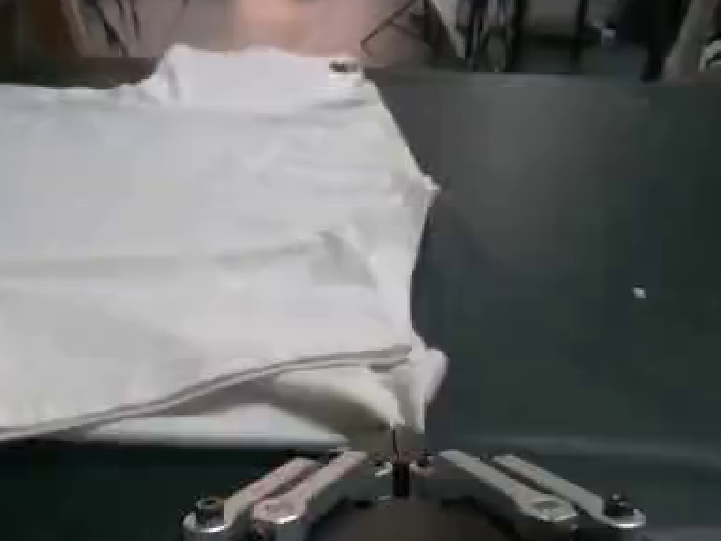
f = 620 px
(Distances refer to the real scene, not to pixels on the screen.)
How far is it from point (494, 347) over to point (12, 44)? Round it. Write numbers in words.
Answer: one hundred eighteen centimetres
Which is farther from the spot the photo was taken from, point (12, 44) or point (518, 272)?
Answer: point (12, 44)
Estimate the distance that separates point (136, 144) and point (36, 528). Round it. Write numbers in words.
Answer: thirty centimetres
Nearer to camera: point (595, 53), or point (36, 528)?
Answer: point (36, 528)
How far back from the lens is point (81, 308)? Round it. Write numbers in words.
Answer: twenty-nine centimetres
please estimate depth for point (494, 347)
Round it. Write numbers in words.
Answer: twenty-eight centimetres
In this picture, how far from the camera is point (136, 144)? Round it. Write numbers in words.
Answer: forty-four centimetres
